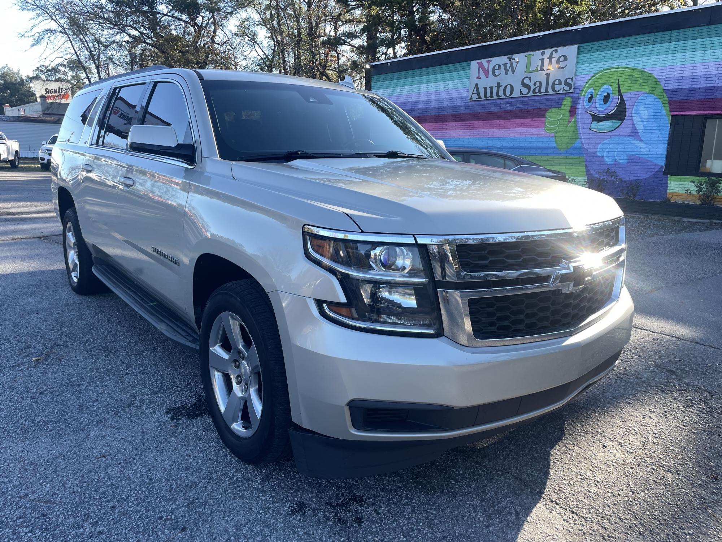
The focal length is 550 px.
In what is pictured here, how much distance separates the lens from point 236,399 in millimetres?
2641

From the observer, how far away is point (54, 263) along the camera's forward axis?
6867 millimetres

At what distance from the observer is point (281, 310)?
85.7 inches

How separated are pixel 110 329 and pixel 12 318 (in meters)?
0.97

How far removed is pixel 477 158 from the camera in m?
10.7

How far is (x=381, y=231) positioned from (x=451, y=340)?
1.56 feet

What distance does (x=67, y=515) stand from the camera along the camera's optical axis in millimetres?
2266

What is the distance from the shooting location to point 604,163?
15.8 meters

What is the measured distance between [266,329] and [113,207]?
2.38 metres

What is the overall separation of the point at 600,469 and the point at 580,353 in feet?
2.45

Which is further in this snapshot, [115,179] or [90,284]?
[90,284]

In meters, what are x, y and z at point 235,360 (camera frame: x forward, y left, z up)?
(2.64, 0.60, -0.43)

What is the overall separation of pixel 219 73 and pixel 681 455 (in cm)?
345

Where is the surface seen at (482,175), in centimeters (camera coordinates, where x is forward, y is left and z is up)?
(299, -65, 52)

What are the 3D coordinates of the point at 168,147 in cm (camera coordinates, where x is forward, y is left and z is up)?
(314, 110, 70)

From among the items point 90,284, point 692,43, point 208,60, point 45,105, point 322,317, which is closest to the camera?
point 322,317

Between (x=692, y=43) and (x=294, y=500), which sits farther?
(x=692, y=43)

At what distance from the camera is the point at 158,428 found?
296cm

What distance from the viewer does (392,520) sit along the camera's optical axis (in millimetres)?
2271

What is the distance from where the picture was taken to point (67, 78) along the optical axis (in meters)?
44.8

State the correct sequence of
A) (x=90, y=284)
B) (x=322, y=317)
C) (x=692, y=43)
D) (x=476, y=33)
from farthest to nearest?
(x=476, y=33)
(x=692, y=43)
(x=90, y=284)
(x=322, y=317)

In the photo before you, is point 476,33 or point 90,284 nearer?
point 90,284

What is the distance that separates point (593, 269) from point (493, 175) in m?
0.85
